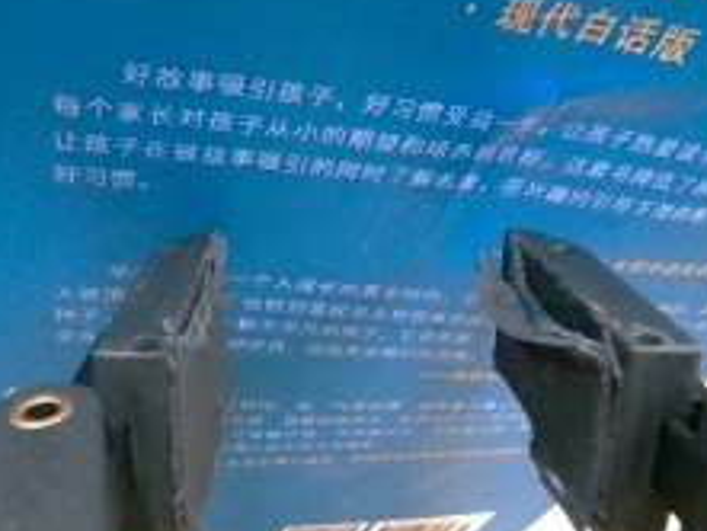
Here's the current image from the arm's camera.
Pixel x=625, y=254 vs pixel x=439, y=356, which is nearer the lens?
Pixel x=625, y=254.

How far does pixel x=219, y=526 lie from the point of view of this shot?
The depth is 0.19 metres.

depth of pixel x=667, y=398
0.08 metres or so.

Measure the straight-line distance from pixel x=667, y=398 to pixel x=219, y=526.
About 0.15 metres.

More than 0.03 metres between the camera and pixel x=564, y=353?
Yes

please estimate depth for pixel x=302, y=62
Around 0.09 metres.

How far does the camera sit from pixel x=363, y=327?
0.14 metres from the camera.

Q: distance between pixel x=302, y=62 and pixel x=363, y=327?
Somewhere around 0.06 metres.

